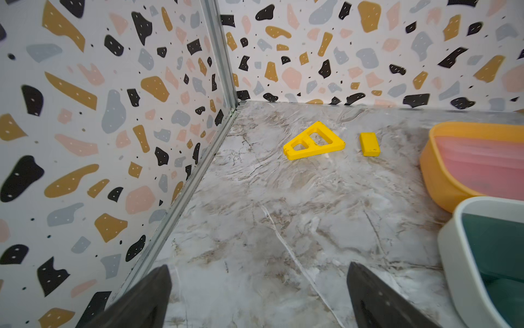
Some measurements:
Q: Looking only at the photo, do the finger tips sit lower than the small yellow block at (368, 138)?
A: yes
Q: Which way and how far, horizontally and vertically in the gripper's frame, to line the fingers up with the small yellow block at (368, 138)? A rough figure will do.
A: 24 centimetres right; 4 centimetres down
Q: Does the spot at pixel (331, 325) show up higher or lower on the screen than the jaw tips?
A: lower
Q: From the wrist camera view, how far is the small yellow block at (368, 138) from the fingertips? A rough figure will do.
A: 41 centimetres
